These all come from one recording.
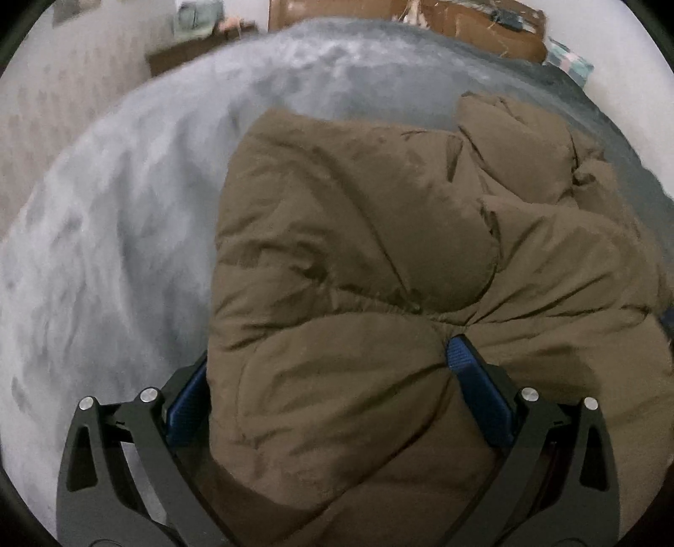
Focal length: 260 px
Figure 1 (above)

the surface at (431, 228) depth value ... 11.6 cm.
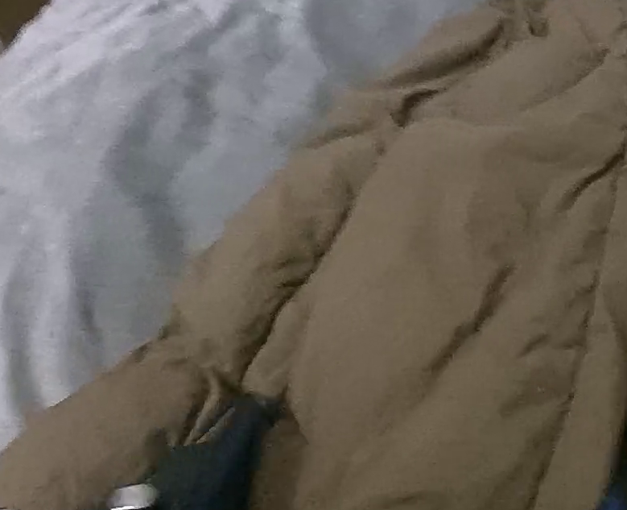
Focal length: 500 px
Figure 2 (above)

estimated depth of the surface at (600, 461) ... 7.1 cm.
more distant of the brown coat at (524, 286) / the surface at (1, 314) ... The surface at (1, 314).
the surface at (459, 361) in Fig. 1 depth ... 9.5 cm.
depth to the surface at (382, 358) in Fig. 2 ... 9.5 cm.
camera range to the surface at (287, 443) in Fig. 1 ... 6.0 cm.
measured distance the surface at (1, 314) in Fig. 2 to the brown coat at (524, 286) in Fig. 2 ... 26.4 cm.
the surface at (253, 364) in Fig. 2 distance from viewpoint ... 12.1 cm.
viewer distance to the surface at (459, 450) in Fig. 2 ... 7.9 cm.
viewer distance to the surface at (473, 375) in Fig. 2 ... 8.6 cm.
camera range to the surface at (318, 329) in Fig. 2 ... 10.9 cm.
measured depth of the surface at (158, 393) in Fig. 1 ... 6.4 cm.
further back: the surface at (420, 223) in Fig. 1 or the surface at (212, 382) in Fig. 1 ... The surface at (420, 223) in Fig. 1.
